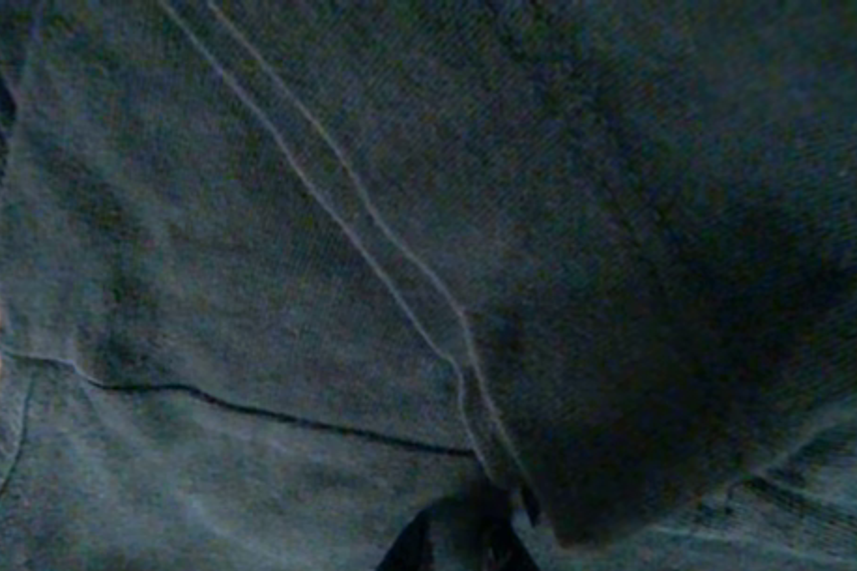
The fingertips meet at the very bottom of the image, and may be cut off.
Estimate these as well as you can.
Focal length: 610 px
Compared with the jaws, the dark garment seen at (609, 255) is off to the right.
